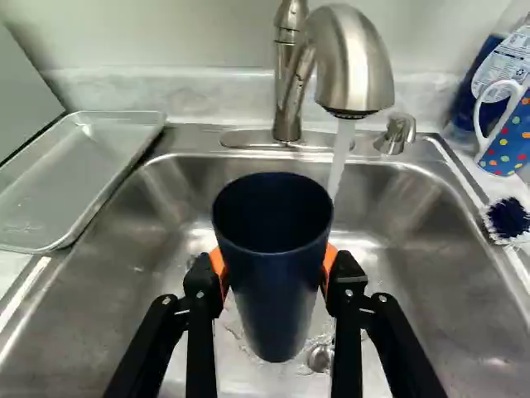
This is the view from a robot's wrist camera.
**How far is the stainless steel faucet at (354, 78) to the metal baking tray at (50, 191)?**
46.2 cm.

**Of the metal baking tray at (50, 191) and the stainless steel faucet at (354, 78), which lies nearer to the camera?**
The stainless steel faucet.

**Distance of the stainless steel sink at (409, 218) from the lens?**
37.0 cm.

